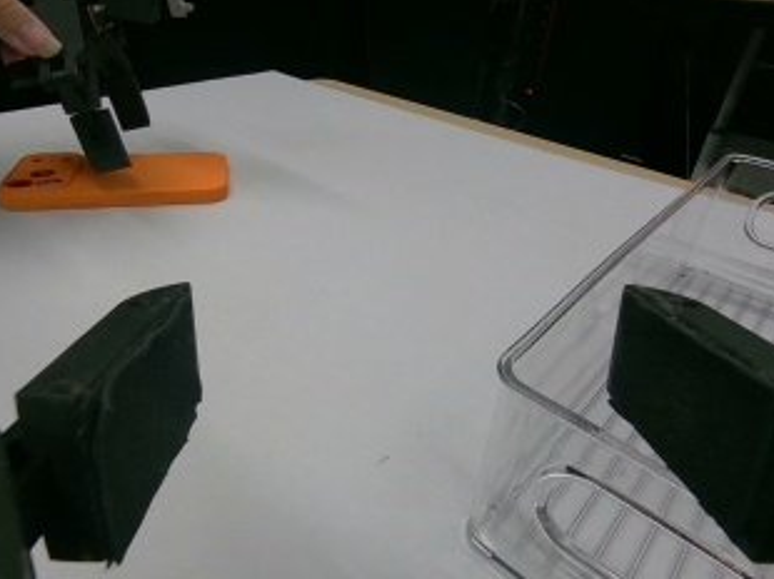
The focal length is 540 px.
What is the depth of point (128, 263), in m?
0.31
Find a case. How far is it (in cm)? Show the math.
Position in the image: (156, 175)
Endpoints: (3, 182), (228, 182)
Size in pixels = 228 - 3 = 225 px
True size ~ 15.0 cm
Distance = focal length * true size / size in pixels = 540 * 15.0 / 225 = 36.0 cm
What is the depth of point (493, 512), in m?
0.17
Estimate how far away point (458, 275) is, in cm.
31.9
